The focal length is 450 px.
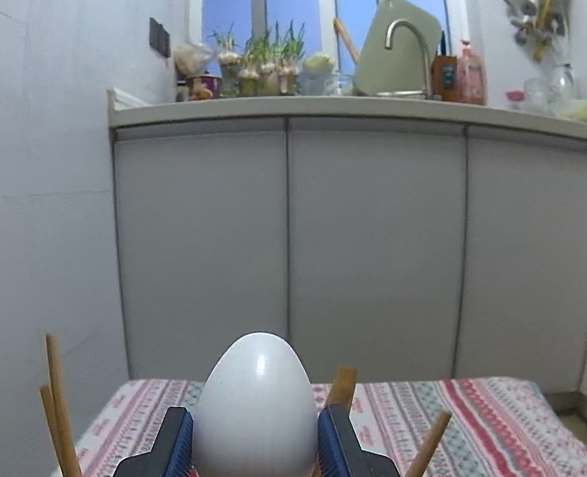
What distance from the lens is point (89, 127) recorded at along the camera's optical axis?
83.5 cm

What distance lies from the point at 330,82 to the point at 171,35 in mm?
554

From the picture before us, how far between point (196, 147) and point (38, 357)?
0.539m

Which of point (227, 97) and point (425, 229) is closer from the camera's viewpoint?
point (425, 229)

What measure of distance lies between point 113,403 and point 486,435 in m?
0.462

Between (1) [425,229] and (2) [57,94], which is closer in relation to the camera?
(2) [57,94]

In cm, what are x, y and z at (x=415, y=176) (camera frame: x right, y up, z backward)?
(26.4, 13.7, -94.5)

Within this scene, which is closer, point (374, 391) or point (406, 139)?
point (374, 391)

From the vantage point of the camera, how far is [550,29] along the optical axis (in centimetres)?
138.3

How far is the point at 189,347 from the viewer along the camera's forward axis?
99.5cm

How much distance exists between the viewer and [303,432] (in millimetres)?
89

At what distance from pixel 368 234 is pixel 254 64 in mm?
817

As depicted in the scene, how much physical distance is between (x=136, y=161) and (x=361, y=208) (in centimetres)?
50.3

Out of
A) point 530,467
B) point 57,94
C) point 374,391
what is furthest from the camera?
point 57,94

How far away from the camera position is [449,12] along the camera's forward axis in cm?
152.5

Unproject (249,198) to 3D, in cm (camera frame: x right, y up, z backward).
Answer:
(-9.3, 8.6, -95.6)

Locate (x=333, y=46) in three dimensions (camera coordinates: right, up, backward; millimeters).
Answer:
(154, 704, -1533)

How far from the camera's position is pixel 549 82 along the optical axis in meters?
1.359

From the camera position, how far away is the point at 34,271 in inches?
25.20

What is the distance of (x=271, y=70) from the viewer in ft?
4.769

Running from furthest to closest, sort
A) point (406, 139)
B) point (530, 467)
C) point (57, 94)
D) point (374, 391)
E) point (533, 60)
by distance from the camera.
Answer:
point (533, 60) > point (406, 139) > point (57, 94) > point (374, 391) > point (530, 467)

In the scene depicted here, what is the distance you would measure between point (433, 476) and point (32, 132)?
74.2 centimetres

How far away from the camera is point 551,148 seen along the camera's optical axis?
93.2 centimetres
